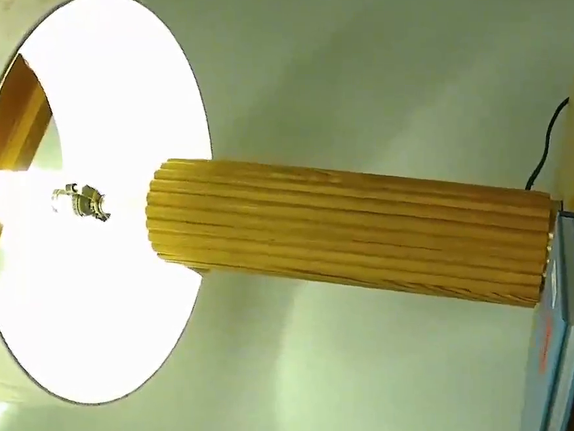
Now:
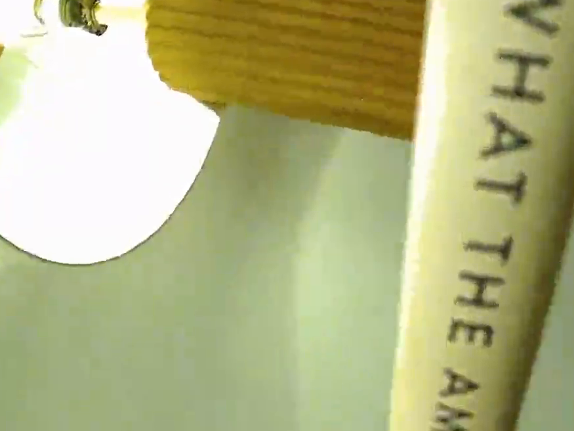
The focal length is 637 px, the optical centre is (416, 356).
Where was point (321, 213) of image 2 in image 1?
[293, 339]
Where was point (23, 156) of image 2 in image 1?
[32, 311]
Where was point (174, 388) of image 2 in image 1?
out of view
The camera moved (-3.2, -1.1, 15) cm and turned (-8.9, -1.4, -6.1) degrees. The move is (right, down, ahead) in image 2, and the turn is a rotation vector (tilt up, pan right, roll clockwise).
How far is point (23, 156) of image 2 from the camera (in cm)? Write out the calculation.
Same point in image 1: (32, 311)
Lens distortion: too large to triangulate
Depth by eye ≈ 90.0 cm
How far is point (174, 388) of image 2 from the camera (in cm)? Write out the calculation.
Same point in image 1: out of view, so can't triangulate
Depth by eye ≈ 83.3 cm
